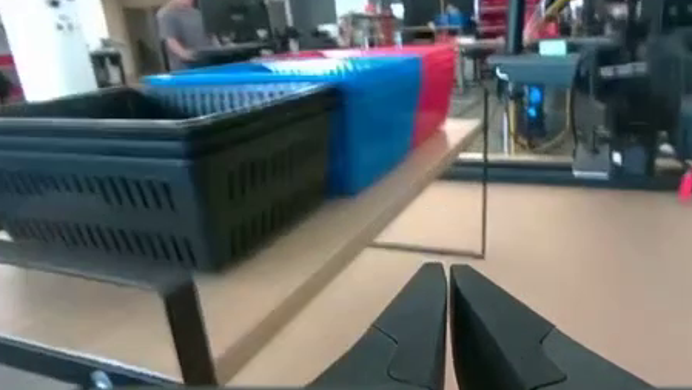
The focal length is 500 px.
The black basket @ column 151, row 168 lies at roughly 20.0 cm from the camera.
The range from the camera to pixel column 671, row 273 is 36.5 cm.
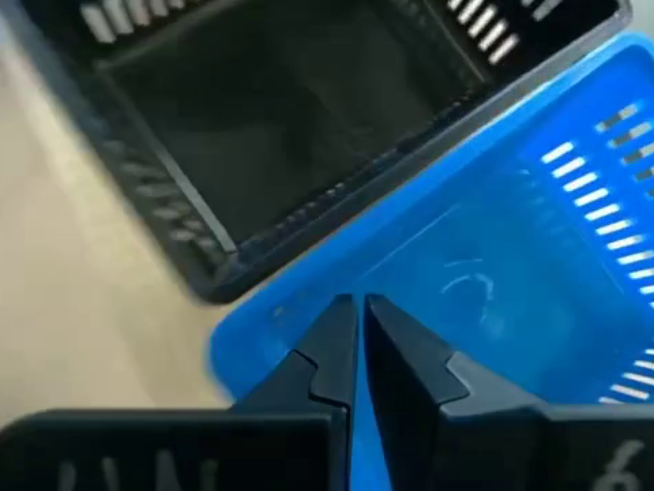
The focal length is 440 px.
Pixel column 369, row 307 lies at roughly 9.7 cm from the camera.
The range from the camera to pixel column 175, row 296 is 28.8 cm.
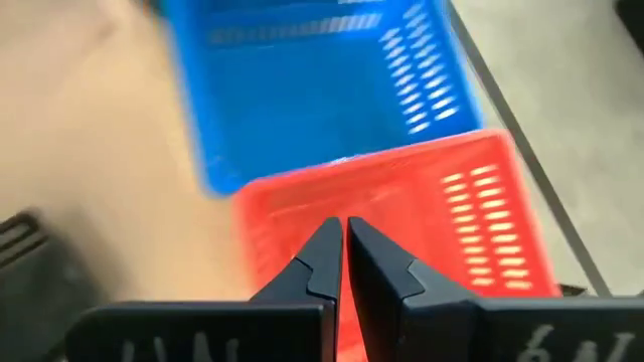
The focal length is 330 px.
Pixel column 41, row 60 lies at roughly 31.9 cm from the camera.
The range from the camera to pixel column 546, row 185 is 156.8 cm.
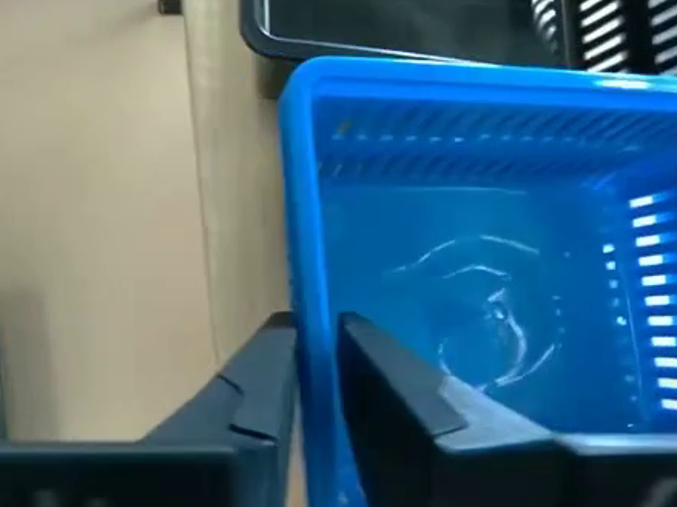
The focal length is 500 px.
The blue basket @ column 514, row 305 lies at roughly 18.3 cm from the camera.
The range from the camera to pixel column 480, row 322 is 17.7 cm.
